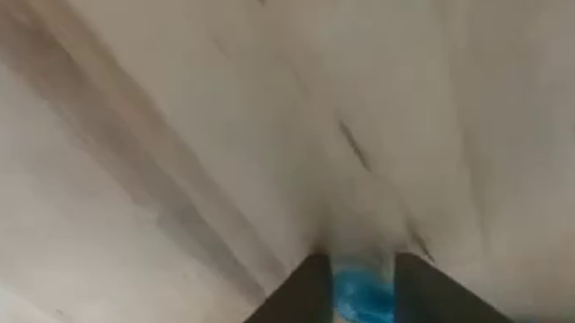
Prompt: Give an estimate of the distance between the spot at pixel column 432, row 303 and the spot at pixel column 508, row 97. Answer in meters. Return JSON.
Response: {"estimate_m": 0.033}

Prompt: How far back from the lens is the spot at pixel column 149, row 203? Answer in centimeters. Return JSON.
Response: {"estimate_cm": 9.6}

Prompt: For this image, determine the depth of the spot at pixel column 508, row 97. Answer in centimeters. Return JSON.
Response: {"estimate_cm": 8.1}

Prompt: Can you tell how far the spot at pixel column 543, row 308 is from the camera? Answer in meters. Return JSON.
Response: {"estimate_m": 0.128}

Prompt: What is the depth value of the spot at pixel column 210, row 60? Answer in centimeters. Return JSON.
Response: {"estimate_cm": 7.5}

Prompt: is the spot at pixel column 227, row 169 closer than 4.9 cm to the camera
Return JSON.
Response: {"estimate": false}

